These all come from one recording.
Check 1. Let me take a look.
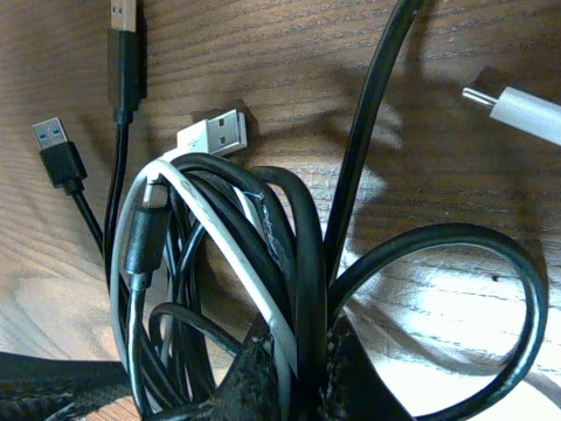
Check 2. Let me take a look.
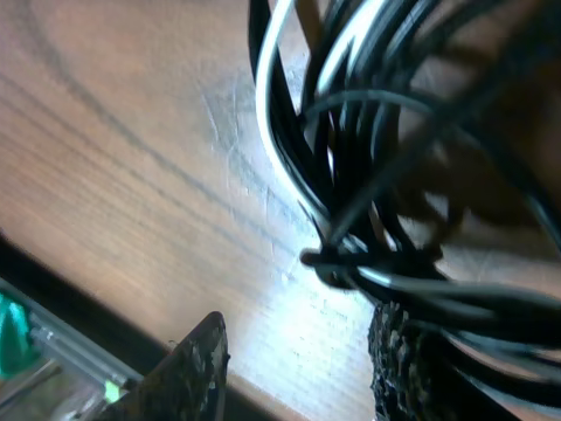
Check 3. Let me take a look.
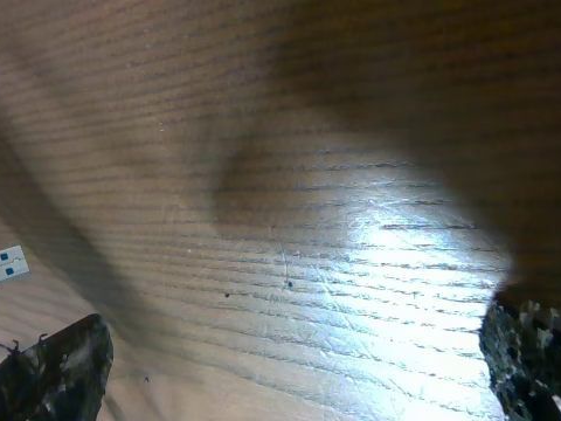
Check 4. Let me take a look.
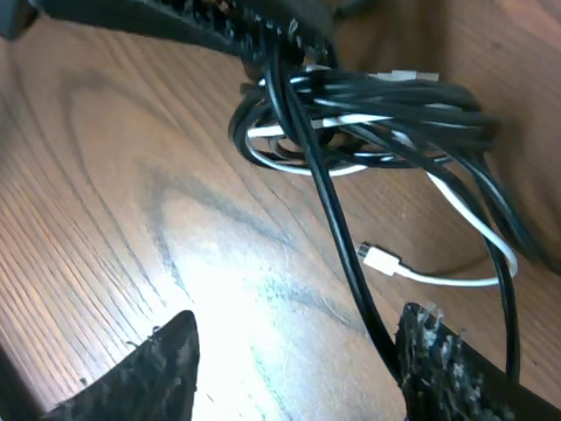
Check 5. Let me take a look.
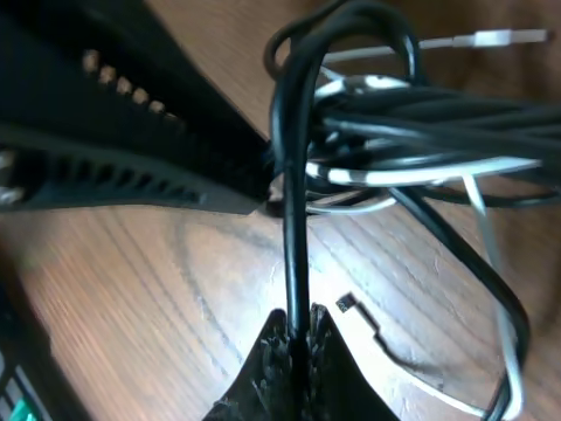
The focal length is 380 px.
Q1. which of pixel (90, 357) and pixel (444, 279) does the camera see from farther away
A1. pixel (90, 357)

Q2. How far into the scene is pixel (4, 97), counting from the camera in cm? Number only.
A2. 6.3

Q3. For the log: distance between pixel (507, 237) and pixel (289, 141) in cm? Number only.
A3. 12.1

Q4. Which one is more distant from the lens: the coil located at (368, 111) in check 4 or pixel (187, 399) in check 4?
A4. coil located at (368, 111) in check 4

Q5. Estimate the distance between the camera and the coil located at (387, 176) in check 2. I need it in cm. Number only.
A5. 10.0

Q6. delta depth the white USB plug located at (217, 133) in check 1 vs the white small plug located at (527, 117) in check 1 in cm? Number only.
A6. 4.6

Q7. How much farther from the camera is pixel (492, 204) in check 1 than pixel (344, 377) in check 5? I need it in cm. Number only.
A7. 2.6

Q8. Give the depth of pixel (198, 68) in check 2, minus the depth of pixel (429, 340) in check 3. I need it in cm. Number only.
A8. 2.6

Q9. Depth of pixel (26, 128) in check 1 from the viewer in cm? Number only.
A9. 20.9

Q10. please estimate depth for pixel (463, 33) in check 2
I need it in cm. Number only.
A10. 9.0

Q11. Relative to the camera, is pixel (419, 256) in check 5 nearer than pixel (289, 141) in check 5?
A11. no

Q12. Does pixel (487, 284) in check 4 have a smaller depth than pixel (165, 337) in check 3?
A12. no

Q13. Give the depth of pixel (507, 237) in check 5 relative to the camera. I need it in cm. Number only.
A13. 15.8

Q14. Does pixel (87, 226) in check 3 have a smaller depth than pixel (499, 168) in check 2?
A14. no

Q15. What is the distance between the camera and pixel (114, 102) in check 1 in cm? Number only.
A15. 14.8

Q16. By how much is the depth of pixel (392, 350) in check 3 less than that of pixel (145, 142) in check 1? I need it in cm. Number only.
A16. 4.5

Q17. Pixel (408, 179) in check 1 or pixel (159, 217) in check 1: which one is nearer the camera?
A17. pixel (408, 179) in check 1

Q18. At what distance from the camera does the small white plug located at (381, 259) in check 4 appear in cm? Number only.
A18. 21.1

